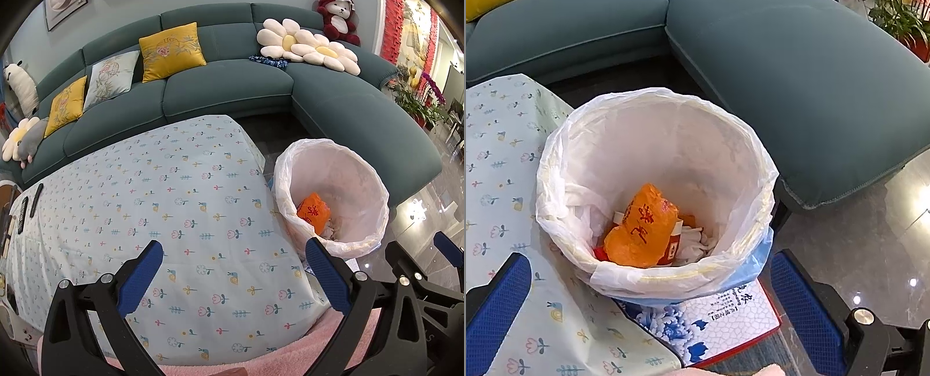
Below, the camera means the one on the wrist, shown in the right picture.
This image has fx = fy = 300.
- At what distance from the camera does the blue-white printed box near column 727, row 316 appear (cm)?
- 47.3 centimetres
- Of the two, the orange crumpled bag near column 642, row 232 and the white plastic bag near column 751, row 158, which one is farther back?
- the orange crumpled bag
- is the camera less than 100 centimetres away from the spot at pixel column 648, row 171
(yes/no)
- yes
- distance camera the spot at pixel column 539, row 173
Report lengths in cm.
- 28.4 centimetres
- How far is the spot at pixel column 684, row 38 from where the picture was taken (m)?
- 0.758 metres
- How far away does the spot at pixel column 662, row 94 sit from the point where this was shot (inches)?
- 14.9 inches
